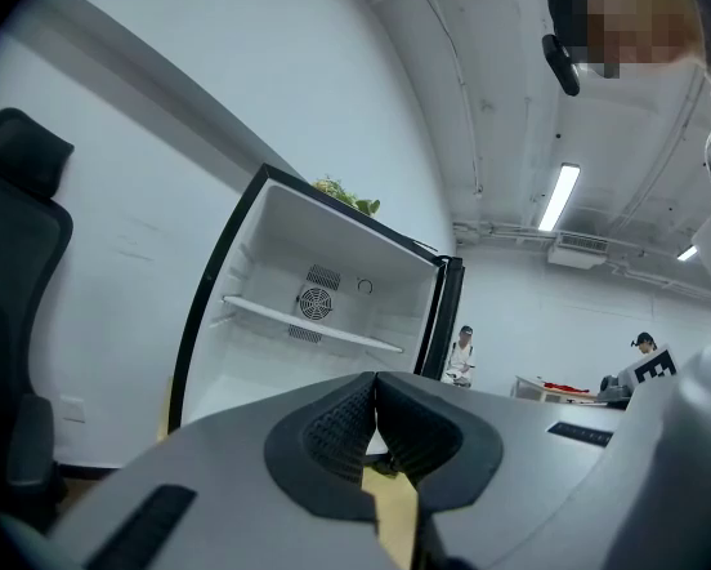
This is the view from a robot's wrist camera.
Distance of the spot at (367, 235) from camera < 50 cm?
Yes.
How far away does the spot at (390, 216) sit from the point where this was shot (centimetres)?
It's 138.5 cm away.
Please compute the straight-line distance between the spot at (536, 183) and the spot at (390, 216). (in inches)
Roughly 93.0 in in a straight line.
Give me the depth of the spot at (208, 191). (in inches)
Roughly 22.4 in from the viewpoint.
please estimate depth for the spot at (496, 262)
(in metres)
3.197 m or so.
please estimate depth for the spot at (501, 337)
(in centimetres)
275.9 cm or so.
